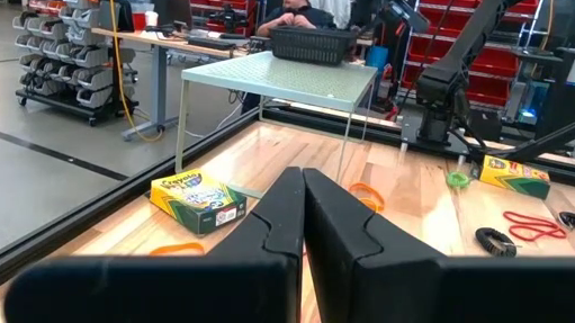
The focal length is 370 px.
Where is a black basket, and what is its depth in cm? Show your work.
Position in the image: (320, 46)
Opposite edges: (271, 42), (350, 48)
Apparent span = √((350 − 271)² + (48 − 42)²) = 79 px
Real span ≈ 14.0 cm
Distance from the camera = focal length × real span / apparent span = 370 × 14.0 / 79 = 65.6 cm
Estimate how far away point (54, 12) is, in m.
2.785
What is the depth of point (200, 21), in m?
2.980
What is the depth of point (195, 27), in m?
2.953
